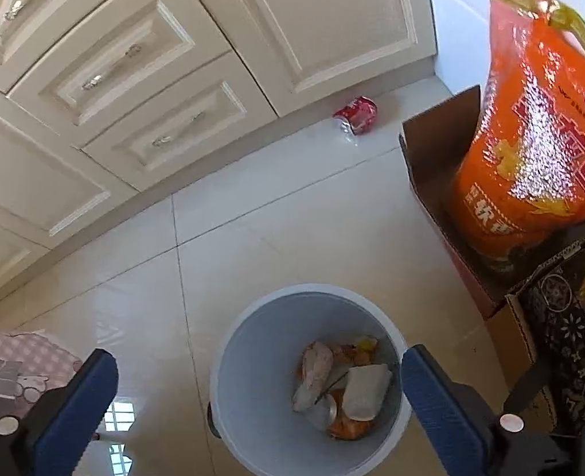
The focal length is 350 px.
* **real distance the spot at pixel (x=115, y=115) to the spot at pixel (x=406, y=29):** 63.6 cm.
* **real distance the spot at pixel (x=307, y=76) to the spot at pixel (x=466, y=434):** 73.9 cm.
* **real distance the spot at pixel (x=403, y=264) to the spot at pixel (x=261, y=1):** 54.4 cm.
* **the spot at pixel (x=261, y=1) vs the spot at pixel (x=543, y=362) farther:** The spot at pixel (x=261, y=1).
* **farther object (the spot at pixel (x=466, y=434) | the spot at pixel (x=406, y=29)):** The spot at pixel (x=406, y=29).
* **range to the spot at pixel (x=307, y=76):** 69.7 cm.
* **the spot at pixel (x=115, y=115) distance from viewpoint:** 63.1 cm.
